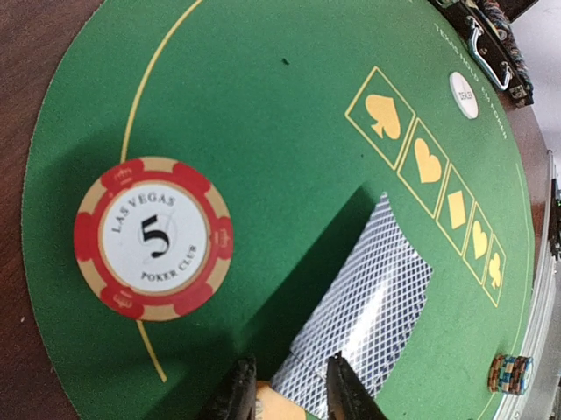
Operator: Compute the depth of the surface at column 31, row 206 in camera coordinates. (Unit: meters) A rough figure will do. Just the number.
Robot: 0.07
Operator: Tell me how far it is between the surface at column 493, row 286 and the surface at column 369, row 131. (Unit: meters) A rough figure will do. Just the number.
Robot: 0.19
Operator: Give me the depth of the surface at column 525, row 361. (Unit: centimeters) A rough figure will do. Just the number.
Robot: 19
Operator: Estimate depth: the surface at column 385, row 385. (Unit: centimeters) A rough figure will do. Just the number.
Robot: 14
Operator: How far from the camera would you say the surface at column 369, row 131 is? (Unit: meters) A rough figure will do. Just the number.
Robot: 0.15
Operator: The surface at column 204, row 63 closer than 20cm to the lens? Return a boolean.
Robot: True
